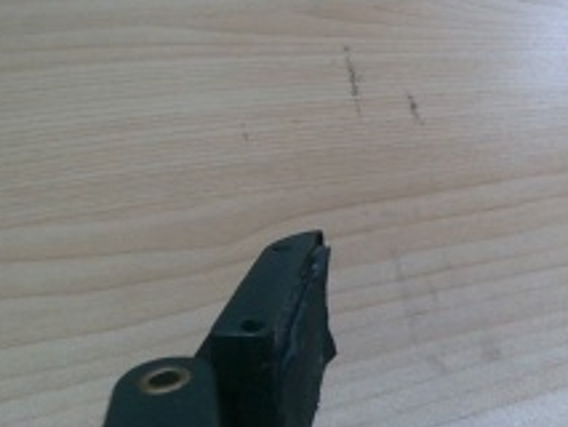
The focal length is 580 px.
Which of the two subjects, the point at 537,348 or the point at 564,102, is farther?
the point at 564,102

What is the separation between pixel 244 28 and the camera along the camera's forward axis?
0.25m

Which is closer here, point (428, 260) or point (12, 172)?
point (428, 260)

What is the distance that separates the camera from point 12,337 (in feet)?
0.58

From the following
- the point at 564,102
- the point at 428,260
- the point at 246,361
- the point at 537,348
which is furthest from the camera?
the point at 564,102

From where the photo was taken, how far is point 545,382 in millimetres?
151

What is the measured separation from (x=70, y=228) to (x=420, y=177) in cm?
11.4

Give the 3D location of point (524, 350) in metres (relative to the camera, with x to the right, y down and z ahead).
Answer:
(0.069, 0.040, 0.157)

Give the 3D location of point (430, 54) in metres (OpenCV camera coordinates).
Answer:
(0.061, -0.066, 0.236)

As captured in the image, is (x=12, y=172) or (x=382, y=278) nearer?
(x=382, y=278)

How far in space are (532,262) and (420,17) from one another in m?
0.13

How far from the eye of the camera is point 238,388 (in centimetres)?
7.3

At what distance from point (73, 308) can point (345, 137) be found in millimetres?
104

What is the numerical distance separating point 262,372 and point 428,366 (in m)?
0.10

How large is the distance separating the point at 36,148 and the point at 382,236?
12.4 cm

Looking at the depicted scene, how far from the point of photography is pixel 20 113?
0.760 feet

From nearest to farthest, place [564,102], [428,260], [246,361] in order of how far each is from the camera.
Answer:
[246,361] → [428,260] → [564,102]

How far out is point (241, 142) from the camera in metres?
0.21

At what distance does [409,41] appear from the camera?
0.24m

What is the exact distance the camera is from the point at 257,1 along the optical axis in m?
0.26

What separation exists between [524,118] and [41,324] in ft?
0.58

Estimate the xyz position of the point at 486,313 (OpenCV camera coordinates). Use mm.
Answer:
(61, 30, 165)

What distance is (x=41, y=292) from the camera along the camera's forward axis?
0.18m
